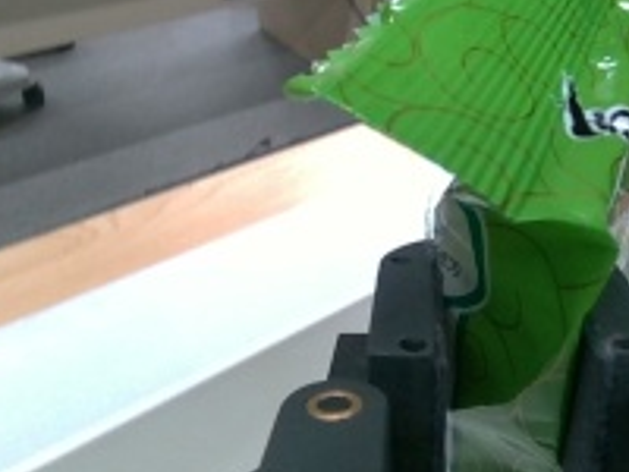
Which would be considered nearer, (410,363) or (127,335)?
(410,363)

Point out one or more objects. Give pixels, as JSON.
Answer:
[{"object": "packet", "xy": [533, 130]}]

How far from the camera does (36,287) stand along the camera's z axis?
0.424 meters

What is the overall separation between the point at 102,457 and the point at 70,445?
0.037 feet

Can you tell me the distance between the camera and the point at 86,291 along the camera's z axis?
16.50 inches

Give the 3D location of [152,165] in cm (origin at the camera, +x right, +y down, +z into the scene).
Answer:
(-34.8, -15.5, 159.0)

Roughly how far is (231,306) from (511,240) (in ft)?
1.041

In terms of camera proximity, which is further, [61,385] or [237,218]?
[237,218]

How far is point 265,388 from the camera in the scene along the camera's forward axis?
25.5cm

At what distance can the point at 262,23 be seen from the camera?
7.011 feet

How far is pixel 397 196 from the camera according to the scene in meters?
0.452

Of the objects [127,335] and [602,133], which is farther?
[127,335]

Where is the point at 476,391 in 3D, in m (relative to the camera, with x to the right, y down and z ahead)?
(0.021, 0.020, 0.087)

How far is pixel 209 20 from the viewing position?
221.7 centimetres

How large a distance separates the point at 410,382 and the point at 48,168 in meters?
1.638

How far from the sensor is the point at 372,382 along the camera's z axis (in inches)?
3.00

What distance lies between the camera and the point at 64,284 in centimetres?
42.4

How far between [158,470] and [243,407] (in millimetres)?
35
